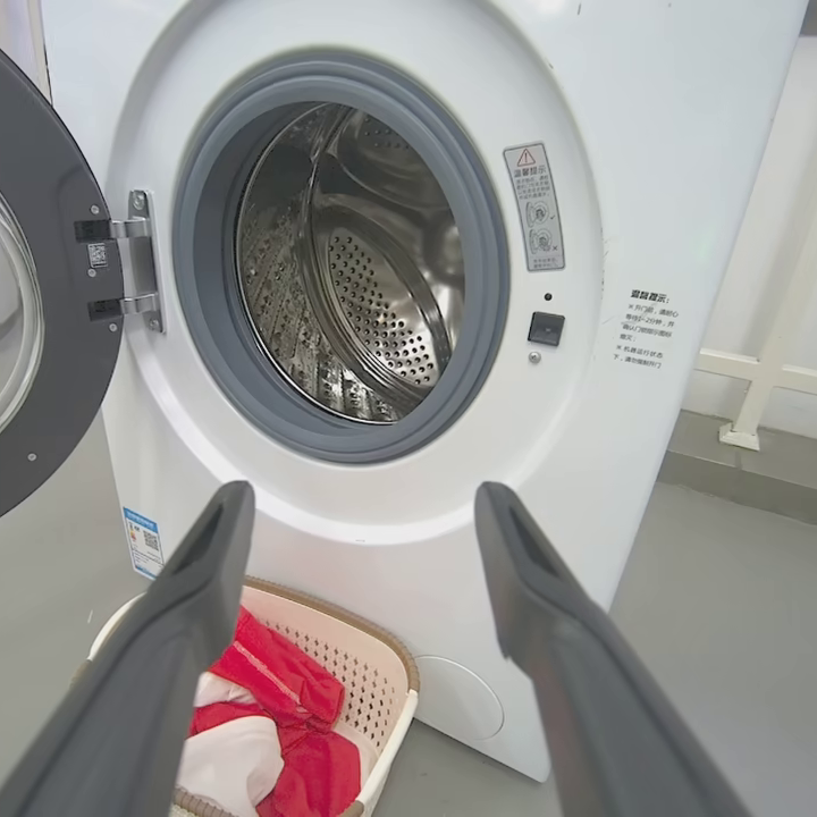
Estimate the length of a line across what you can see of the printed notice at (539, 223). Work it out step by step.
Real size ~ 8.1 cm
Opposite edges: (524, 146), (549, 269)
Apparent size = sqrt((549 - 524)**2 + (269 - 146)**2) = 126 px
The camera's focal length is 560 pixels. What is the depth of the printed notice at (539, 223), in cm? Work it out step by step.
Distance from the camera = focal length * real size / apparent size = 560 * 8.1 / 126 = 36.0 cm
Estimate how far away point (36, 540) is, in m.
0.933
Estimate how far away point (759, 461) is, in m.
1.082
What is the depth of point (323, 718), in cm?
60.1
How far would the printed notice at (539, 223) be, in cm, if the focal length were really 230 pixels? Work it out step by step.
Distance from the camera = focal length * real size / apparent size = 230 * 8.1 / 126 = 14.8 cm
